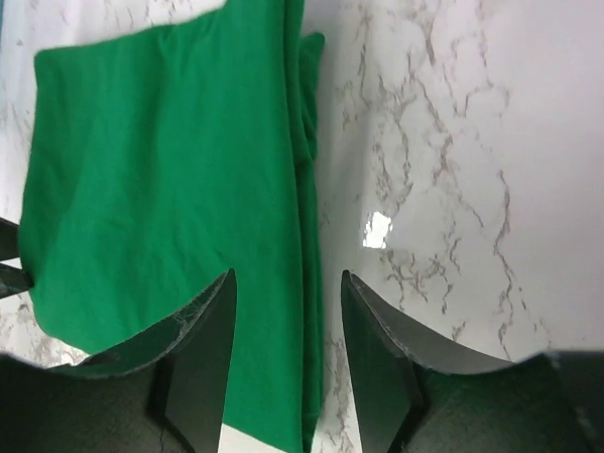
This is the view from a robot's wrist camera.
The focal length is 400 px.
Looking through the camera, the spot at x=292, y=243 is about 162 mm away.
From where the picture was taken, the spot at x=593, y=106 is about 130 mm away.
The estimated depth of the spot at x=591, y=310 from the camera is 132 mm.
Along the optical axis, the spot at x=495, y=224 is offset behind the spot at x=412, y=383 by 83 mm.
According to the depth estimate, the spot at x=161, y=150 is 204 mm from the camera.
